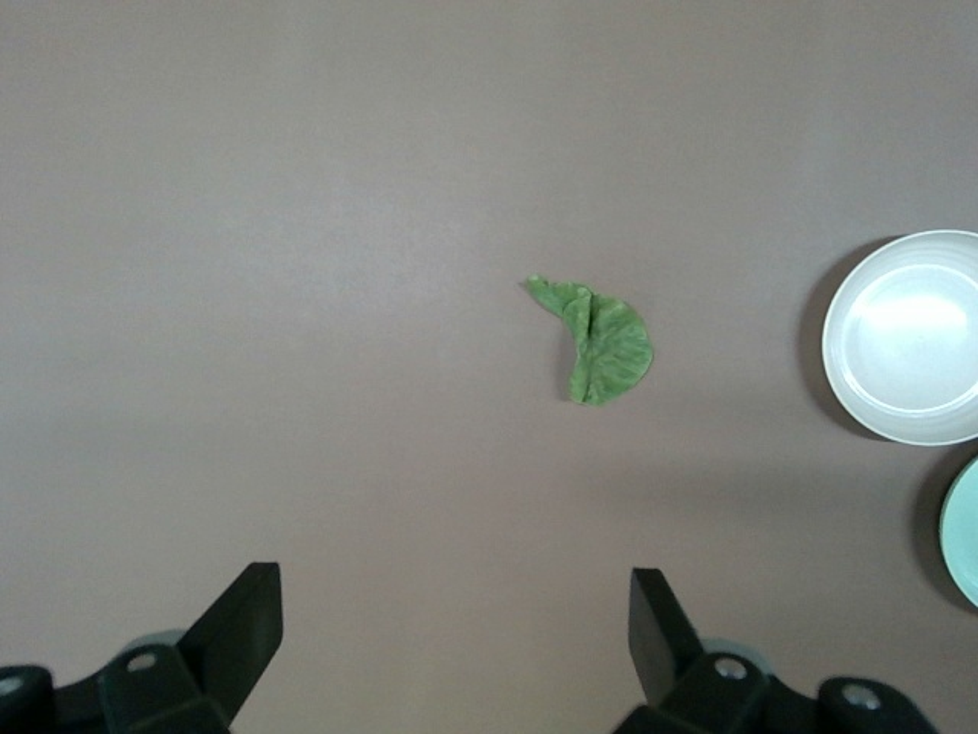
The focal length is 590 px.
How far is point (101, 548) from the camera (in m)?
0.663
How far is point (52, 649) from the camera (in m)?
0.682
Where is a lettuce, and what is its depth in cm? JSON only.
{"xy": [599, 338], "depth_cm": 58.3}
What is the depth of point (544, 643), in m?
0.627
